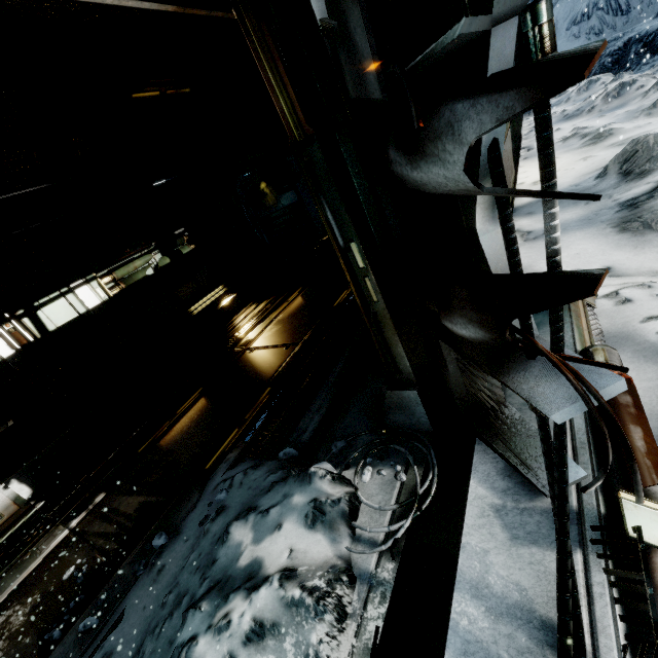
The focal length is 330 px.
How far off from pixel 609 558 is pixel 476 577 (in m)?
0.57

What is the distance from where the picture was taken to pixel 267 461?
349cm

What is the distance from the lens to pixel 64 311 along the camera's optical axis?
24.1 feet

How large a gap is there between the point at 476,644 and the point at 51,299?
9.07 m

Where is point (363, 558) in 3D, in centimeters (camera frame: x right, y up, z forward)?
(20, -132, 189)

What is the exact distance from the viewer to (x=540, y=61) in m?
0.88

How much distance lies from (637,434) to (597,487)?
0.40 meters

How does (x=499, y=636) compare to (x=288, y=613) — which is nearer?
(x=499, y=636)

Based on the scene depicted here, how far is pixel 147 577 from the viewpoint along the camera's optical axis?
291cm

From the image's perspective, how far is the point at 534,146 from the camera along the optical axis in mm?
9406

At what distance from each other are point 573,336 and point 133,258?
954 cm

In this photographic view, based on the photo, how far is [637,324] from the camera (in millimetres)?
2701

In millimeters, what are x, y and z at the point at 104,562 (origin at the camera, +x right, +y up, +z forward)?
(-2296, -2391, 3363)

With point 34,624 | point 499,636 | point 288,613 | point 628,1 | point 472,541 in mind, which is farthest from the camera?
point 628,1

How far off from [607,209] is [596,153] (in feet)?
10.8

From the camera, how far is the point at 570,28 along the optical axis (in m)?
23.9

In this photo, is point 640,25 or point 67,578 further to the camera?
point 640,25

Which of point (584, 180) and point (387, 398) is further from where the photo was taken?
point (584, 180)

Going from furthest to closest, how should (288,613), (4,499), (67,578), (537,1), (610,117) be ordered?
(610,117), (4,499), (67,578), (288,613), (537,1)

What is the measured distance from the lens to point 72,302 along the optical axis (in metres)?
7.49

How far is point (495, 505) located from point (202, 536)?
8.01 ft

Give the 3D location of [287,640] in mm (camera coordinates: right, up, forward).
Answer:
(-198, -1480, 1565)

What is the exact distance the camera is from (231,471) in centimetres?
364
